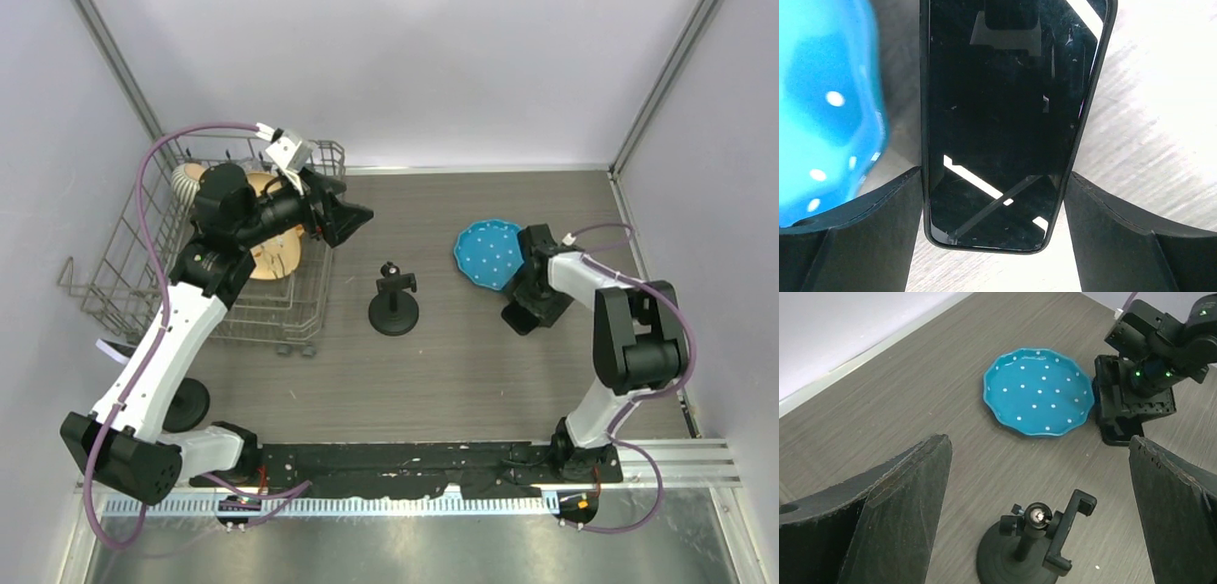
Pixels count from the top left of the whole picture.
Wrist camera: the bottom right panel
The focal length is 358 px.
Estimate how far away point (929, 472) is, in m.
0.12
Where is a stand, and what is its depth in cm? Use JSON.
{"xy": [1032, 555], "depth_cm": 46.3}
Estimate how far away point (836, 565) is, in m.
0.07
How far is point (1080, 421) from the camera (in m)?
0.61
